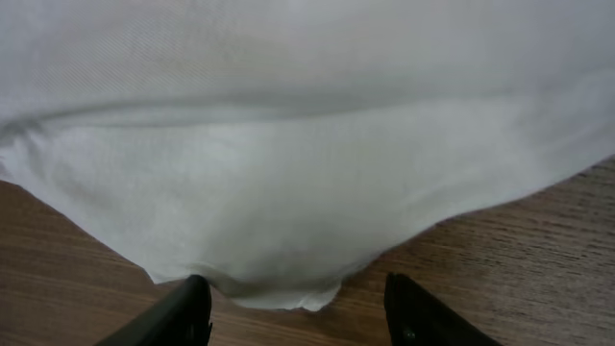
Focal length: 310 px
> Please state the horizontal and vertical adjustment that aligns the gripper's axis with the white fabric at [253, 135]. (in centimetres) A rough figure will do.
2 centimetres left; 4 centimetres up.
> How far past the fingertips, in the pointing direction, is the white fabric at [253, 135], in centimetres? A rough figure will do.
3 centimetres.
